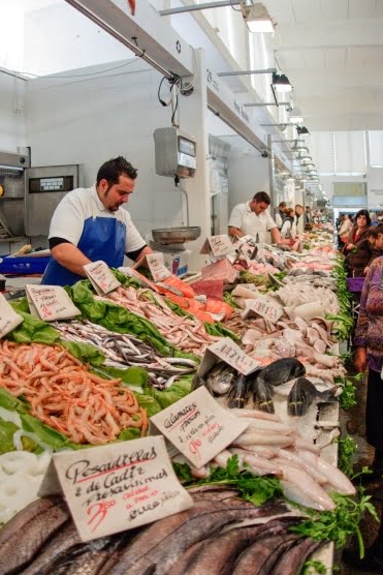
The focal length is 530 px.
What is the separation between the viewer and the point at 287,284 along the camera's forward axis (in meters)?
5.93

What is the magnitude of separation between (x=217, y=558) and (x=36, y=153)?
7946mm

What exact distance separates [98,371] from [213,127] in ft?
38.2

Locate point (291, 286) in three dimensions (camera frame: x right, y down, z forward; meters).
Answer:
(1.06, -0.01, 5.61)

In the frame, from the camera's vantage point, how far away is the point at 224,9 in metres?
10.5

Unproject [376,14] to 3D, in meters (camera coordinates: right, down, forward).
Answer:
(4.82, -7.10, 13.82)

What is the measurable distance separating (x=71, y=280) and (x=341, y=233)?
54.5ft

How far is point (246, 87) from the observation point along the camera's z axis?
36.9 ft

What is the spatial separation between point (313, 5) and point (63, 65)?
755 centimetres

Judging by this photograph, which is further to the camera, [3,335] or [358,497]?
[358,497]

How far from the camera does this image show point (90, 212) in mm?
4686

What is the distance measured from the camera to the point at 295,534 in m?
1.57

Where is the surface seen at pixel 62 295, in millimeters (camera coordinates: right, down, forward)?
(-776, 47, 3202)

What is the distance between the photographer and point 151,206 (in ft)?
25.0

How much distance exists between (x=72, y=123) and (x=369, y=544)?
6.84m

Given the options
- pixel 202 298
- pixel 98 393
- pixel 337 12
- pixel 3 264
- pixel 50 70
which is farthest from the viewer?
pixel 337 12

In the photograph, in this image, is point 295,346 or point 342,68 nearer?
point 295,346

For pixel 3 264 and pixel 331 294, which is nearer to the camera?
pixel 331 294

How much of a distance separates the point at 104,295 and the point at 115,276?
1.16 feet

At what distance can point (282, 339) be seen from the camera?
139 inches

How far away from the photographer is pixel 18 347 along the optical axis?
2603 mm

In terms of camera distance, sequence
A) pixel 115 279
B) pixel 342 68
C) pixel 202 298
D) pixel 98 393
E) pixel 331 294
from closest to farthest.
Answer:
1. pixel 98 393
2. pixel 115 279
3. pixel 202 298
4. pixel 331 294
5. pixel 342 68

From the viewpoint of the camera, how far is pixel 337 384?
2.86 meters
